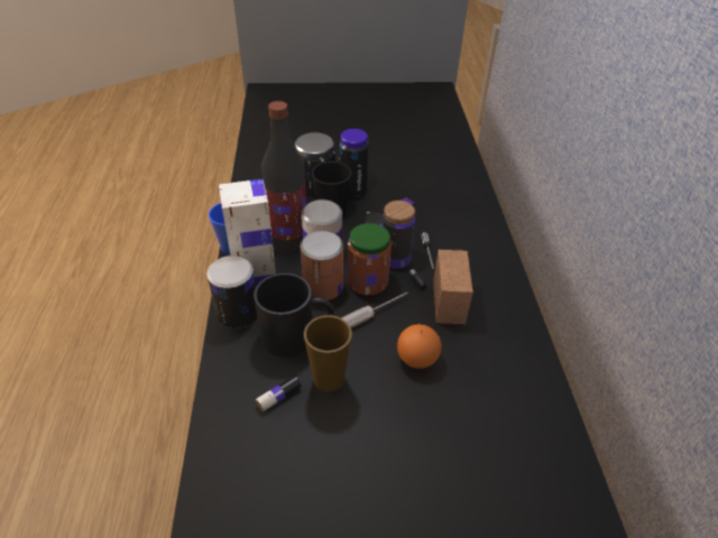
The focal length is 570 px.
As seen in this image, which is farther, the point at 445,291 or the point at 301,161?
the point at 301,161

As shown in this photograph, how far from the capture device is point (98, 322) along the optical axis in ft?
6.118

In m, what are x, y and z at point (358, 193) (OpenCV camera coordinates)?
(-0.001, -0.164, 1.242)

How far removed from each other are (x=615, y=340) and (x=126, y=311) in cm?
151.9

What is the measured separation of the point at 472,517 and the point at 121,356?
133.9 centimetres

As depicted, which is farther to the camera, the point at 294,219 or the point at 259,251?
the point at 294,219

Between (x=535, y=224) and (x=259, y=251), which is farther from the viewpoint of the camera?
(x=535, y=224)

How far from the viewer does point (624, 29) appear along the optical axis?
3.100 feet

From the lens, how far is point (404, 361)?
919 mm

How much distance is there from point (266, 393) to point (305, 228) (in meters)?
0.323

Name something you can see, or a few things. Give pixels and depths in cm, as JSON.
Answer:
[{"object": "jar", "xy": [368, 259], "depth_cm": 98.3}, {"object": "can", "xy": [232, 291], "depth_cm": 92.1}, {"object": "mug", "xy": [288, 325], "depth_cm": 89.4}, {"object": "screwdriver", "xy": [365, 313], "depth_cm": 99.3}]

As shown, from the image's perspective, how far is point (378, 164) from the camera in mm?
1360

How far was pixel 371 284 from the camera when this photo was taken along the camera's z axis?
1026 millimetres

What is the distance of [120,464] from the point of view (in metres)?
1.517

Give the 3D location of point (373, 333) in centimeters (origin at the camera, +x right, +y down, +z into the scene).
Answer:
(2.4, 11.1, 98.8)

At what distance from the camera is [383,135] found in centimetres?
145.5

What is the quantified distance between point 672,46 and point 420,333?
1.820 ft

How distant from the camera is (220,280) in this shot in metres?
0.917
